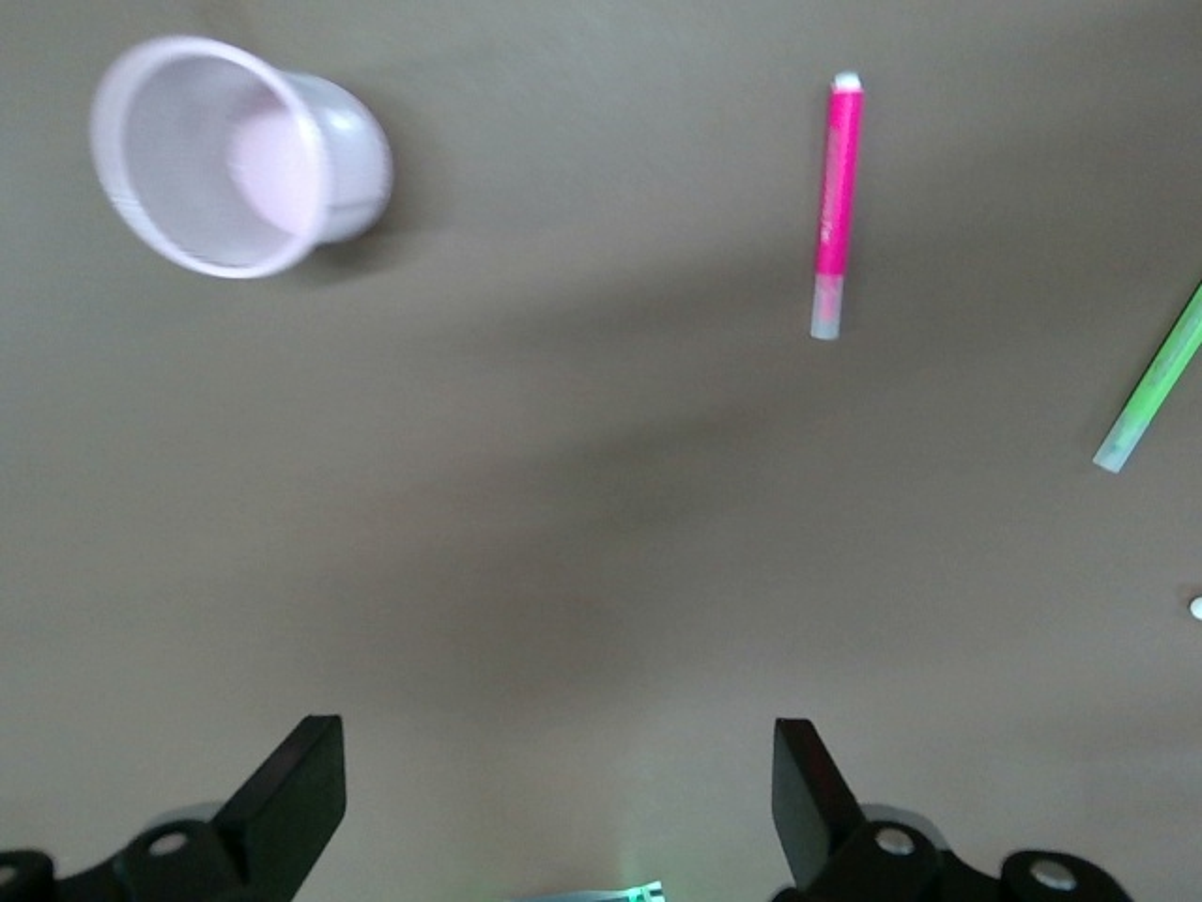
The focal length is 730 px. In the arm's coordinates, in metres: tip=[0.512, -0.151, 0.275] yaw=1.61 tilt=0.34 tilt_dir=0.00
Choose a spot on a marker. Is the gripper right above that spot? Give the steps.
Marker: at (846, 108)
Going straight down, the gripper lands at: (593, 366)
Error right in the picture: about 0.128 m
Error up in the picture: about 0.133 m
Picture right, in the arm's axes = (cos(yaw), sin(yaw)) = (cos(1.61), sin(1.61)) = (-0.039, 0.999)
Picture up, in the arm's axes = (-sin(yaw), cos(yaw)) = (-0.999, -0.039)
Move = error right * picture right + error up * picture up = 0.128 * (-0.039, 0.999) + 0.133 * (-0.999, -0.039) = (-0.138, 0.123) m
Goal = tip + move = (0.512, -0.151) + (-0.138, 0.123) = (0.374, -0.028) m
Length of the move = sqrt((-0.138)^2 + 0.123^2) = 0.185 m
Lined up (within 0.02 m)? 0.185 >= 0.02, so no
